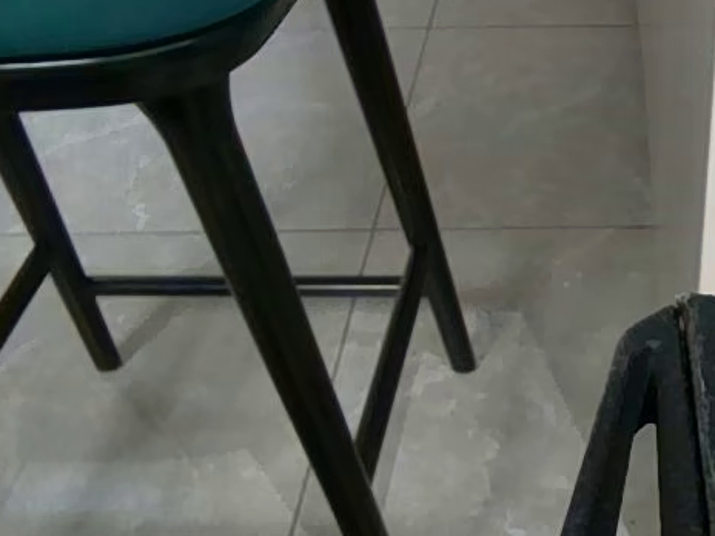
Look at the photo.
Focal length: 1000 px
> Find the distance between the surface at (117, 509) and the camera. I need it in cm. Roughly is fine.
103cm
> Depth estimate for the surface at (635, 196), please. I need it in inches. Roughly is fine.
51in
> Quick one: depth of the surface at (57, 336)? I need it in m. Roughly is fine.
1.28m
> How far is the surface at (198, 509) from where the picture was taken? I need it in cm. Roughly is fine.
101cm
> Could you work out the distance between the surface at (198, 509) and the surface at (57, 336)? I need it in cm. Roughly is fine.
36cm
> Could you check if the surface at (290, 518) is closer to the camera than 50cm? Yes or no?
No
